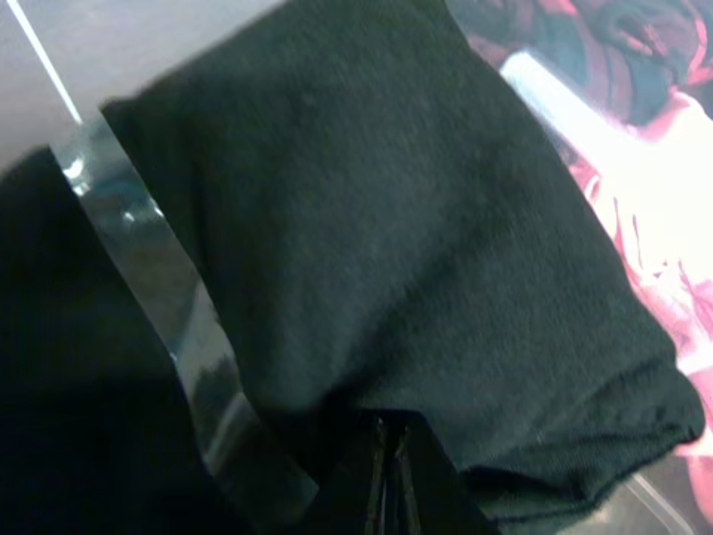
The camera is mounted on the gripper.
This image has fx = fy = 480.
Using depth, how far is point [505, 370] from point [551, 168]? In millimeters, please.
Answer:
47 millimeters
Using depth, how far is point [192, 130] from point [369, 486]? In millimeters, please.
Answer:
76 millimeters
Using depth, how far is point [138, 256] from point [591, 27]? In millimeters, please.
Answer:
209 millimeters
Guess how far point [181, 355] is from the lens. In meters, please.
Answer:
0.10 meters.
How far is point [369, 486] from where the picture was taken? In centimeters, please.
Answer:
7 centimeters or so.
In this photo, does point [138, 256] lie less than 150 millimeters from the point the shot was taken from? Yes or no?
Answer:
Yes.
